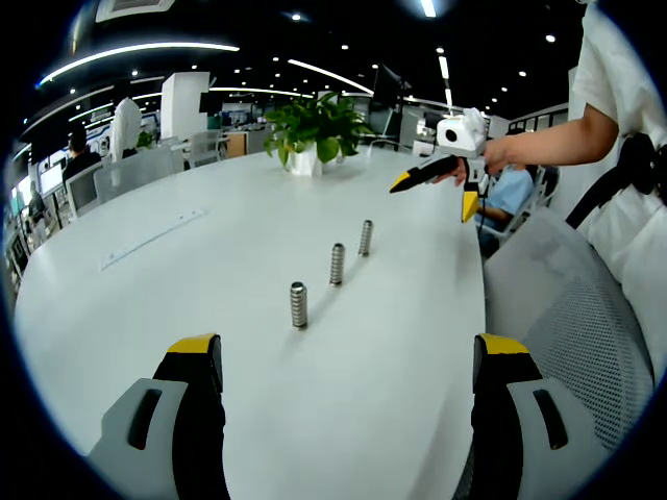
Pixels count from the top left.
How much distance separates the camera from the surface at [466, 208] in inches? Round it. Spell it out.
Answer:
twelve inches
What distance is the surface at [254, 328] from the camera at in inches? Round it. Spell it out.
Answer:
eight inches
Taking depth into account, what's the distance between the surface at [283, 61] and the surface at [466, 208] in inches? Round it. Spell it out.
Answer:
two hundred thirty-eight inches
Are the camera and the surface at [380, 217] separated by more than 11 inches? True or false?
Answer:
true
